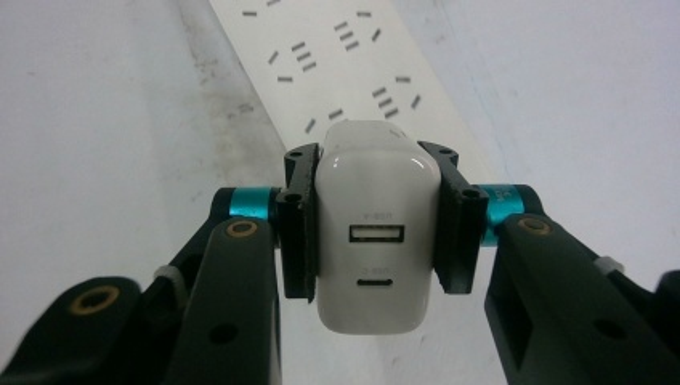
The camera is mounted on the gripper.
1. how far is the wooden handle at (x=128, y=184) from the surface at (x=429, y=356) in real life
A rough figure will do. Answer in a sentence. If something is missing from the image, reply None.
None
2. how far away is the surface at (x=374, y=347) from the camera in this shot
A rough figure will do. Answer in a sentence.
The surface at (x=374, y=347) has a depth from the camera of 0.19 metres.
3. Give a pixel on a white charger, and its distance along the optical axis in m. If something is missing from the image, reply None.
(x=371, y=230), 0.09 metres
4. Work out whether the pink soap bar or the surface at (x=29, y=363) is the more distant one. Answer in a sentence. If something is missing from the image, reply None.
None
